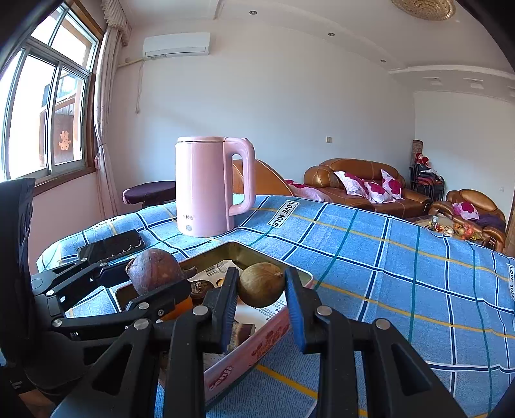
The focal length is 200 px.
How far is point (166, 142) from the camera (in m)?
1.948
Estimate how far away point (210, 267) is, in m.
0.293
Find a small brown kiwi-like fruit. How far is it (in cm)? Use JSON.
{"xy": [261, 282], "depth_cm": 10.4}
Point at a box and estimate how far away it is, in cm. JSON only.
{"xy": [229, 368], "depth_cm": 12.6}
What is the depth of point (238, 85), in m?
1.956
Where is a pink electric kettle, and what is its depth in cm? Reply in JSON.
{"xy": [206, 209], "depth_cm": 40.5}
